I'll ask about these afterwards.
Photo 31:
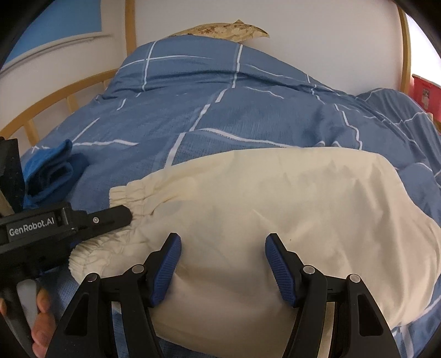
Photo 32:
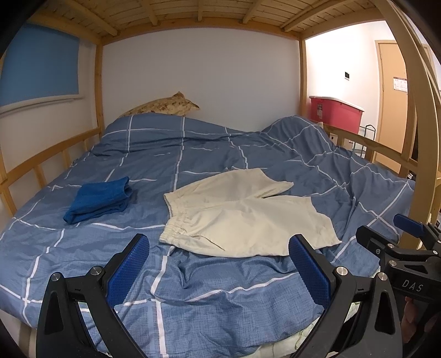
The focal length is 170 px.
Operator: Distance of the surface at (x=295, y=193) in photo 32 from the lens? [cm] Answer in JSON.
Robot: {"answer_cm": 54.2}
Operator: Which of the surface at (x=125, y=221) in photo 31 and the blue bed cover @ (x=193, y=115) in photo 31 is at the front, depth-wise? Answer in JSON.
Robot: {"answer": "surface at (x=125, y=221) in photo 31"}
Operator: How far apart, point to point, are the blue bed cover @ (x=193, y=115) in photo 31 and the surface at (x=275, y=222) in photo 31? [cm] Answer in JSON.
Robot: {"answer_cm": 23.7}
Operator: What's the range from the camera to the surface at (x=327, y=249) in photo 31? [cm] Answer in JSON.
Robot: {"answer_cm": 10.9}
